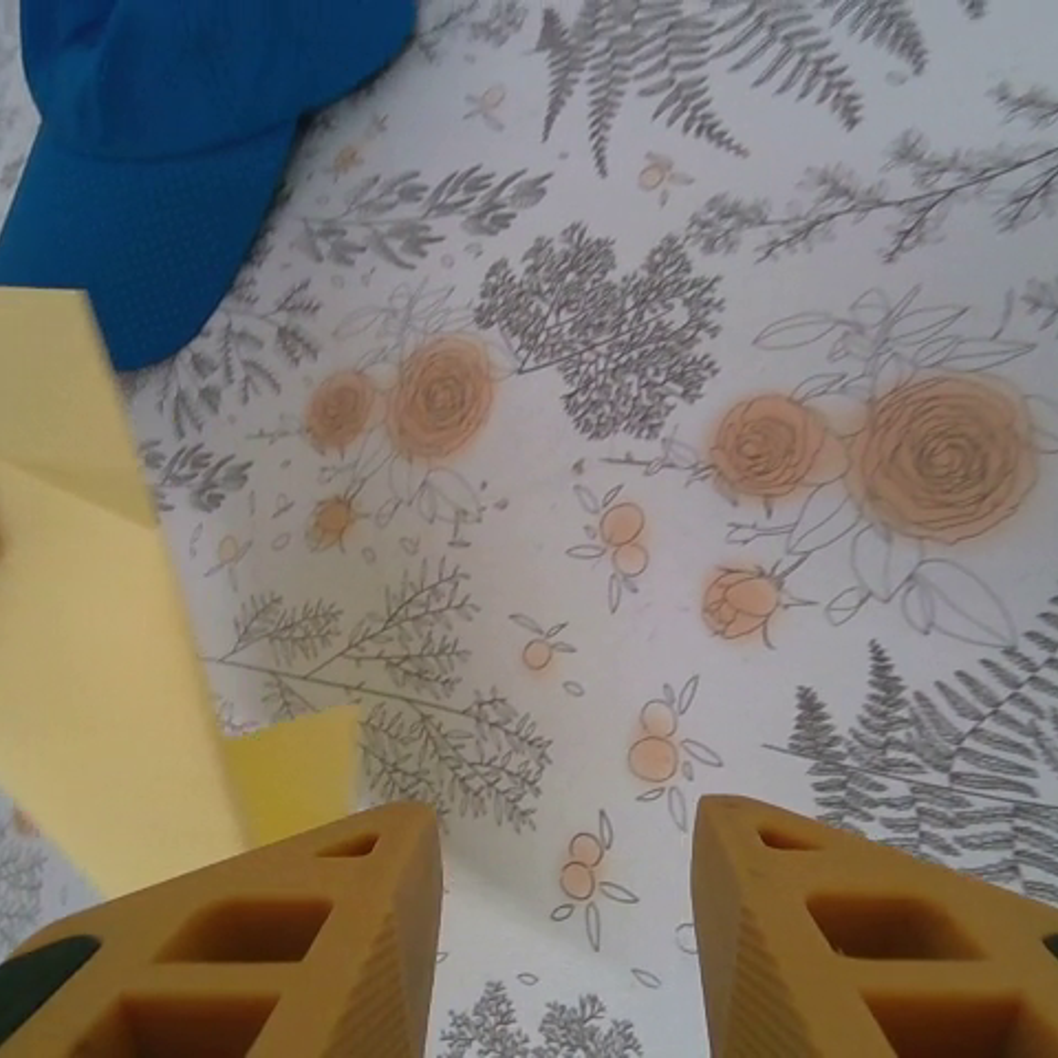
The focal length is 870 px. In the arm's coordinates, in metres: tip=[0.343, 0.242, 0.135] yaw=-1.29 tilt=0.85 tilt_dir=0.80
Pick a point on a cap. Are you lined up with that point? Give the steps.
Cap: at (166, 133)
Spot straight below the gripper: (831, 795)
Gap right in the picture ≈ -0.204 m
Gap up in the picture ≈ 0.226 m
Picture right, in the arm's axes = (cos(yaw), sin(yaw)) = (cos(-1.29), sin(-1.29)) = (0.277, -0.961)
Picture up, in the arm's axes = (-sin(yaw), cos(yaw)) = (0.961, 0.277)
Move = gap right × picture right + gap up × picture up = -0.204 × (0.277, -0.961) + 0.226 × (0.961, 0.277) = (0.161, 0.259) m
New position = tip + move = (0.343, 0.242) + (0.161, 0.259) = (0.504, 0.501) m
Length of the move = √(0.161² + 0.259²) = 0.305 m
Lined up (within 0.02 m)? 0.305 ≥ 0.02, so no
